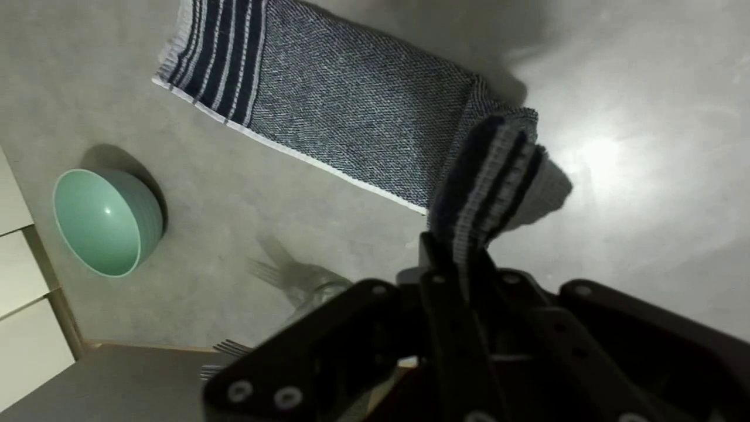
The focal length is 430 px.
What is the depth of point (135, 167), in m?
0.59
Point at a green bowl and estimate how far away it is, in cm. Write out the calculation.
Pixel: (105, 223)
Edges: (66, 171), (145, 259)
Apparent size = sqrt((145 - 66)**2 + (259 - 171)**2) = 118 px
Physical size ~ 15.9 cm
Distance from the camera = focal length * physical size / apparent size = 430 * 15.9 / 118 = 57.9 cm
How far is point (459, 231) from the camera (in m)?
0.15
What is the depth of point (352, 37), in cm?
41.4
